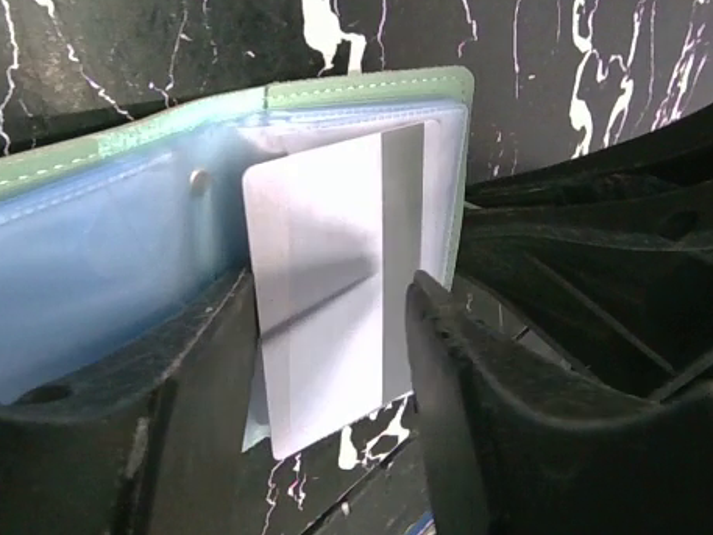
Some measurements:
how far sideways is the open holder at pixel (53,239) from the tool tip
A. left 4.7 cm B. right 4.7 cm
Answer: A
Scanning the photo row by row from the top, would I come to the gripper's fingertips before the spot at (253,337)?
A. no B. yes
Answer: B
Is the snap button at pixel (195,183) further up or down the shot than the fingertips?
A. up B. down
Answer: A
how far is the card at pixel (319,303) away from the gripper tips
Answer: 0.5 cm
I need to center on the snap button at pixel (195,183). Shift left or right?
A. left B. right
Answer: A
